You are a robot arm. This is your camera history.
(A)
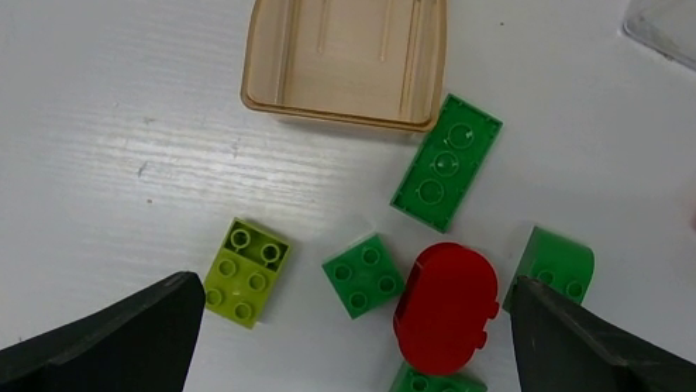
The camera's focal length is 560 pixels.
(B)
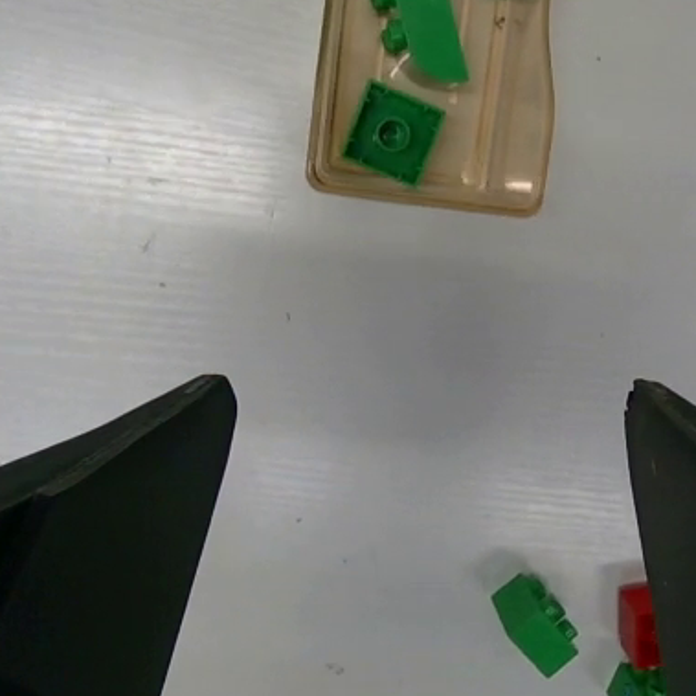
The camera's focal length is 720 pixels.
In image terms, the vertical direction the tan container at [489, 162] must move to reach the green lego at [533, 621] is down.
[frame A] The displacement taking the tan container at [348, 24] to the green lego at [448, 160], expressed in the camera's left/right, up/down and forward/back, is 0.051 meters to the right, 0.070 meters down and 0.002 meters back.
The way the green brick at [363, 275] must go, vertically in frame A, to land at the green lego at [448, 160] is up.
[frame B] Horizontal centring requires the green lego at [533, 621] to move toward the left.
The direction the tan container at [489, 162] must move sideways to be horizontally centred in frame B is left.
